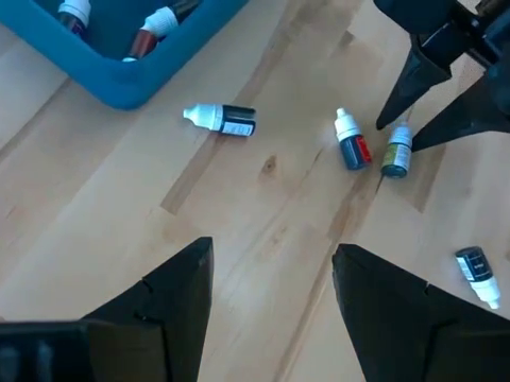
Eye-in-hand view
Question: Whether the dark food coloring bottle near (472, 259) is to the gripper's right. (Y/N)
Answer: Y

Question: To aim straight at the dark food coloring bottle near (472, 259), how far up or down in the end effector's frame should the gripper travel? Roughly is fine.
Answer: 0.08 metres down

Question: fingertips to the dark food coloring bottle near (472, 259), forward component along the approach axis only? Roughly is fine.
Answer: around 0.13 metres

